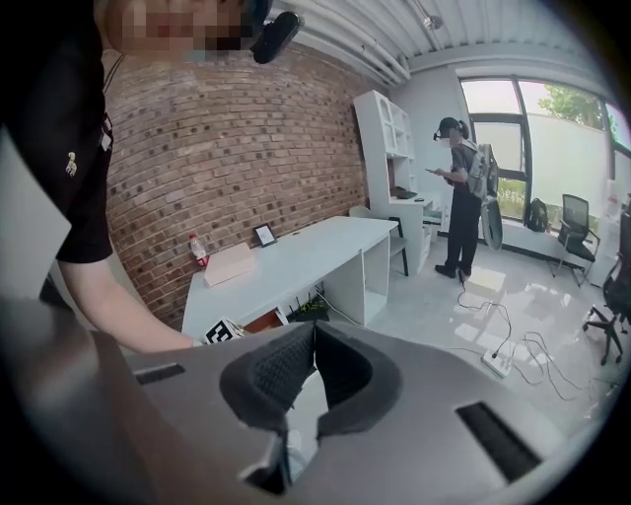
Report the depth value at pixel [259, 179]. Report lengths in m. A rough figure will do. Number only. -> 1.0
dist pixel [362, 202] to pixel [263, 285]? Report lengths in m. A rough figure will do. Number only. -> 1.6
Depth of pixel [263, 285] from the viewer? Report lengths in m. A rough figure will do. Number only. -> 0.6
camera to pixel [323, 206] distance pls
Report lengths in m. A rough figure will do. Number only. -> 1.4
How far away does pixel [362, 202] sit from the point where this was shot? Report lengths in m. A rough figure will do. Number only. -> 1.7
